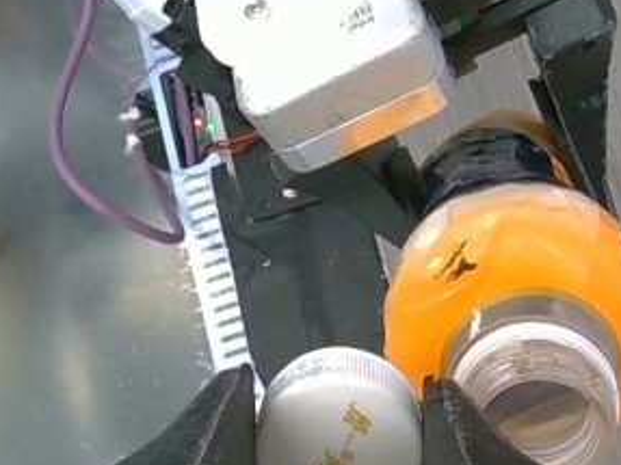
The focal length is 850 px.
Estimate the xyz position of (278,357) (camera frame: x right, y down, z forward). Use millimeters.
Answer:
(-21, 84, 564)

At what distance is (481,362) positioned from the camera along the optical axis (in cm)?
15.6

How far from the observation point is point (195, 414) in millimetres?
116

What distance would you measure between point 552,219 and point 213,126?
18.69 inches

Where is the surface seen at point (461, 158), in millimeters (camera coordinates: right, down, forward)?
(48, -23, 269)

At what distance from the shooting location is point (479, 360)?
15.7 cm

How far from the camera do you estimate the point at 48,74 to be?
2.203 feet

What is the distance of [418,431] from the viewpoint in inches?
5.51

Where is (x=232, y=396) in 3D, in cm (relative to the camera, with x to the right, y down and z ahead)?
(-1.1, 2.4, 12.4)

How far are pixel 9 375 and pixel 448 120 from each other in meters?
0.359

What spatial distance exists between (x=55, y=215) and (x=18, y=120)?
8.6 cm

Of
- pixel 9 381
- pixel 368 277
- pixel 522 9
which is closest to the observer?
pixel 522 9

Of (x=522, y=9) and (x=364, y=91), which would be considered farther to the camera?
(x=522, y=9)

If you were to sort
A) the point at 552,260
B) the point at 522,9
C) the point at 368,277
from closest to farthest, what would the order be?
the point at 552,260
the point at 522,9
the point at 368,277

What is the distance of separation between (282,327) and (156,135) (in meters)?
0.177

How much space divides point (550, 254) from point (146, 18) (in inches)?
14.43

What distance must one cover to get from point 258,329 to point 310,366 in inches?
17.10

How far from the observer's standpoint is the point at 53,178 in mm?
646

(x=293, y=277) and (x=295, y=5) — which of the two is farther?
(x=293, y=277)

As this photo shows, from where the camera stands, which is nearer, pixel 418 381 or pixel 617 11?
pixel 418 381

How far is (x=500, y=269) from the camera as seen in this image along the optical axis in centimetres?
17.1

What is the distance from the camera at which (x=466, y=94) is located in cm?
58.5

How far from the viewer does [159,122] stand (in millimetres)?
638
